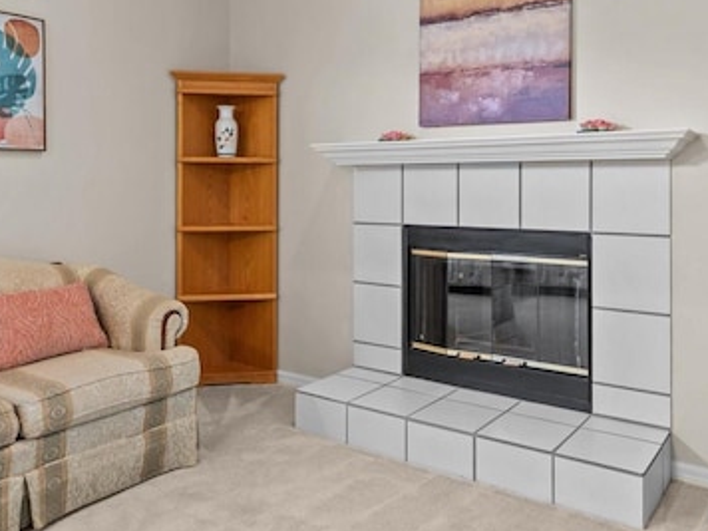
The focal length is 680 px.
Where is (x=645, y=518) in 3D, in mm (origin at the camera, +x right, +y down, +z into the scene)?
(1008, 861, 2427)

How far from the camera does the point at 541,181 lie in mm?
3046

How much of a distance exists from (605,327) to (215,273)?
7.68 feet

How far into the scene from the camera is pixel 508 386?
3.27 metres

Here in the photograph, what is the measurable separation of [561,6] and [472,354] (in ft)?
5.60

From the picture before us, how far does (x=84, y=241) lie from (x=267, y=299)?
1089 mm

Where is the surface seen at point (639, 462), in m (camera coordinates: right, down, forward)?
(1.04, 0.70, 2.52)

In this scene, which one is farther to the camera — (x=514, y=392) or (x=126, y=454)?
(x=514, y=392)

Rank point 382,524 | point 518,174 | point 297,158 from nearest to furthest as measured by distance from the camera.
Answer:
point 382,524
point 518,174
point 297,158

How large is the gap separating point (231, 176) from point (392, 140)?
131cm

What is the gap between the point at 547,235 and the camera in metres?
3.08

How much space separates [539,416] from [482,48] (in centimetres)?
172

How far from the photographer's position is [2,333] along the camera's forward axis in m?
2.76

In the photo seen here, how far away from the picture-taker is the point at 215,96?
4114 mm

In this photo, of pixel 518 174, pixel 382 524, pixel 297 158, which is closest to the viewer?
pixel 382 524

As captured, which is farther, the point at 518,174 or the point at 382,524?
the point at 518,174

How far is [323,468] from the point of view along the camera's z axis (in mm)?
2932

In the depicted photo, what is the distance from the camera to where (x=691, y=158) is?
2.69 meters

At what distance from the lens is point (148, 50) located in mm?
3744

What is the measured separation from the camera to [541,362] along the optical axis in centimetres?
319

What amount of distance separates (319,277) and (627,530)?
209cm

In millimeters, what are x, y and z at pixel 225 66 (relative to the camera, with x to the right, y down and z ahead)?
(-818, -1274, 4218)
